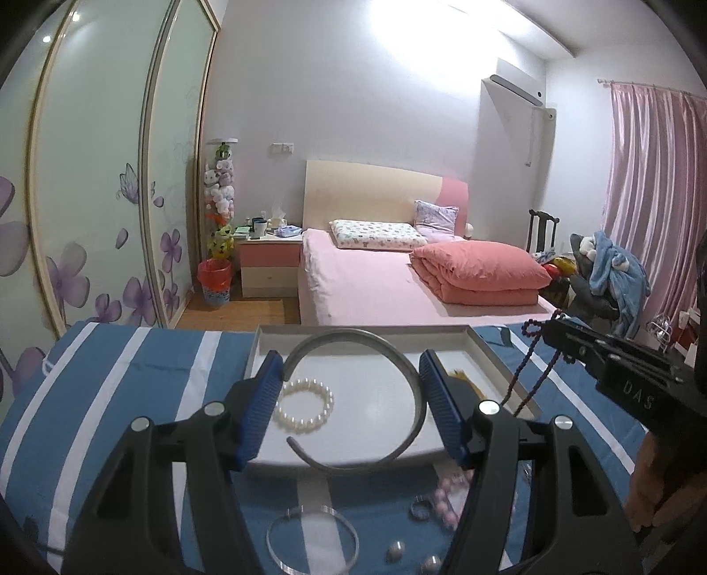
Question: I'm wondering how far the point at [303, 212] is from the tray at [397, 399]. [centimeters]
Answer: Approx. 202.0 centimeters

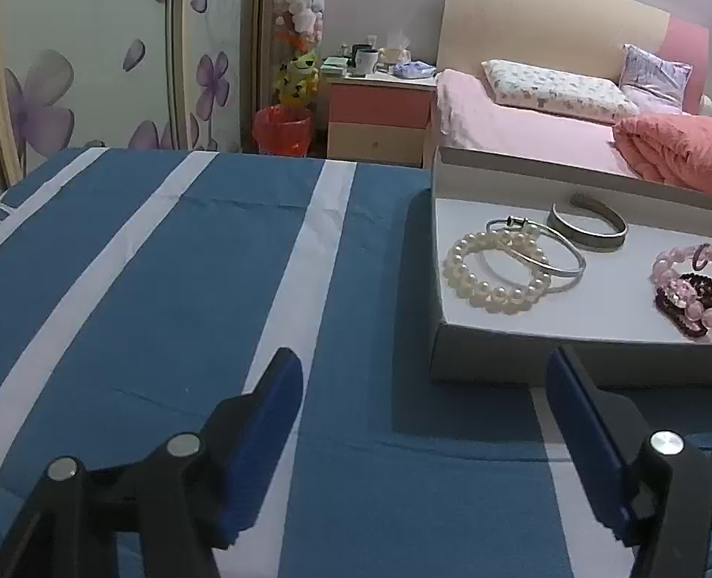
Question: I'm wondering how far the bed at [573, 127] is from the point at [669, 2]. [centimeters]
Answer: Approx. 115.9 centimeters

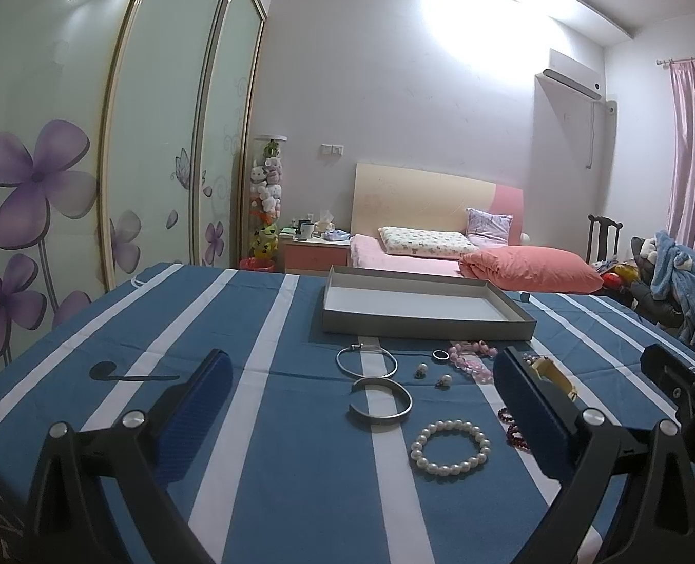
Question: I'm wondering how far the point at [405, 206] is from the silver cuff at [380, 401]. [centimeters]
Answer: Approx. 223.3 centimeters

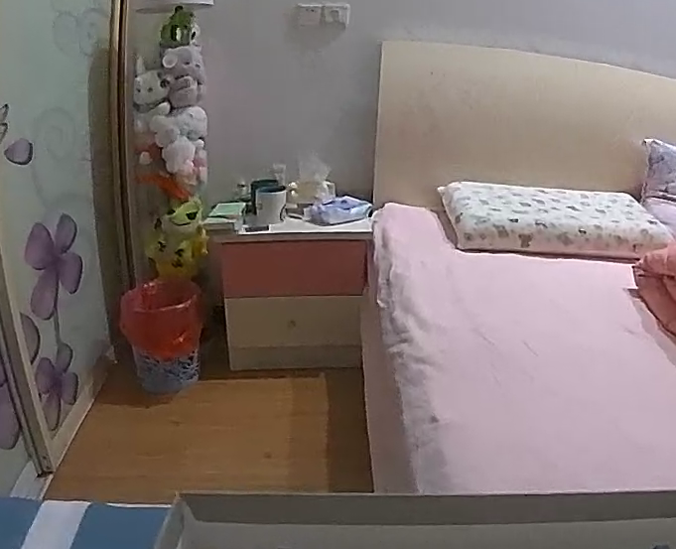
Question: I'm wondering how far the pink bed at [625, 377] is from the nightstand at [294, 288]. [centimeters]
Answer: Approx. 107.1 centimeters

